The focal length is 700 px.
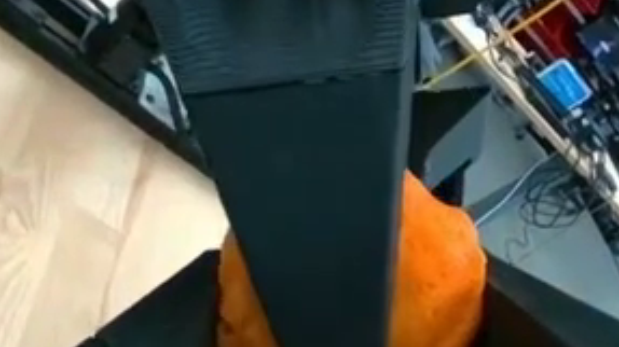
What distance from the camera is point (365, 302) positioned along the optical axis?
0.269 feet

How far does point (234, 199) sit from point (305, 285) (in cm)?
1.4

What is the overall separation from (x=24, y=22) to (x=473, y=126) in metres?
0.46

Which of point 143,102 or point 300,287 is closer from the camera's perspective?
point 300,287

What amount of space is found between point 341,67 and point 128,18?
50.2 cm

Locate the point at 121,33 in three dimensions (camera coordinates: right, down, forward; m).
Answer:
(-0.153, -0.114, 0.554)

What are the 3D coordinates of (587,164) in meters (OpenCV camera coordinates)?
(1.062, -0.035, 2.722)

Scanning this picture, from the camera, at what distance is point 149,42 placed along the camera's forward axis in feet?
1.85

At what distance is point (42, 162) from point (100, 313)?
4.64 inches

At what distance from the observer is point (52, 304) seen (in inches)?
17.25

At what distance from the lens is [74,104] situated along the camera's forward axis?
0.55m

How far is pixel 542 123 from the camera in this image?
8.294 ft

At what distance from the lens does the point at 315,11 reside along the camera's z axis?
3.57 inches

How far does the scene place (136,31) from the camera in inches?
21.87

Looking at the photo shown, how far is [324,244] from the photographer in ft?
0.27

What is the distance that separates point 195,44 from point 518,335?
0.176 ft

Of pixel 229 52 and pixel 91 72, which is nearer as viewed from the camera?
pixel 229 52

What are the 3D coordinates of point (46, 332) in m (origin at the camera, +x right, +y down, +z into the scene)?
(-0.164, 0.099, 0.426)

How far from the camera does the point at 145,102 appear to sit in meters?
0.58
